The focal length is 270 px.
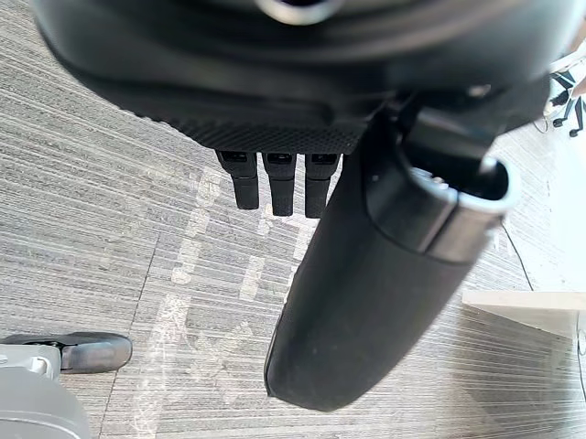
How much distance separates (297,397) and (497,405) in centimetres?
143.0

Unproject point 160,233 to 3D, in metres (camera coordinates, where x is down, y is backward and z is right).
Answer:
(0.003, -0.559, -0.300)

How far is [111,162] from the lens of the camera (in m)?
0.522

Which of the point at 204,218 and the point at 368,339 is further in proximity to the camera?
the point at 204,218

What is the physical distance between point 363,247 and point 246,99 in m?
0.034

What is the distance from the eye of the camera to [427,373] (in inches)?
35.83

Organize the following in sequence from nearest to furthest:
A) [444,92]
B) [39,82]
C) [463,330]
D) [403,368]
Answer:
[444,92], [39,82], [403,368], [463,330]

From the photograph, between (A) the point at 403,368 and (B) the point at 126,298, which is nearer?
(B) the point at 126,298

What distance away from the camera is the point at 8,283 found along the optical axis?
423mm

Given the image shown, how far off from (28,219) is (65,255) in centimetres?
7.9

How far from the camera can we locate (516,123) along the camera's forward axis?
0.051m

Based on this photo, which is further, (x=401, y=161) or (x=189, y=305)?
(x=189, y=305)

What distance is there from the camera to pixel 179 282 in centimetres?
56.9

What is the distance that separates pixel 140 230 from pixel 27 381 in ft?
1.134

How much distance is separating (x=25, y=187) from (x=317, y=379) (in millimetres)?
621

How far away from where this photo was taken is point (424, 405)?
2.893 ft

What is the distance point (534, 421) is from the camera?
122.9 centimetres

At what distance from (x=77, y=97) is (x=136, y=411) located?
59.4 centimetres

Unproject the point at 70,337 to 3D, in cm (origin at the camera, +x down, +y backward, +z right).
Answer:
(17.7, -45.6, -40.1)

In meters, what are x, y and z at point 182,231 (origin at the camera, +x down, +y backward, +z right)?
(-0.001, -0.583, -0.266)

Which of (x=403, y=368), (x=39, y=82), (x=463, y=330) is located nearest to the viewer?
(x=39, y=82)

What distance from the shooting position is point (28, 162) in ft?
1.496

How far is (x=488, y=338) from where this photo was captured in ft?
3.669
